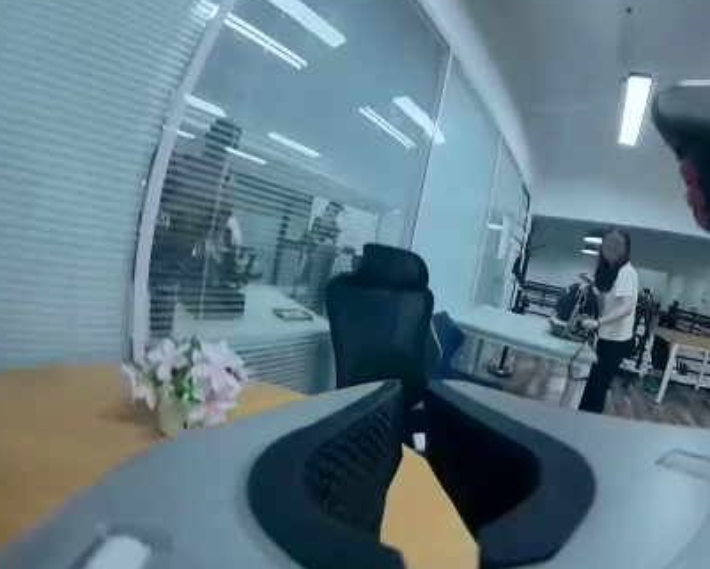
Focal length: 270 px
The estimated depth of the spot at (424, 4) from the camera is 907 mm.
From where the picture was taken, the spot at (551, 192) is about 3282 mm away.
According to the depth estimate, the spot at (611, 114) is 2019 mm from the camera.
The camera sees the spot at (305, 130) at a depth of 799 mm.
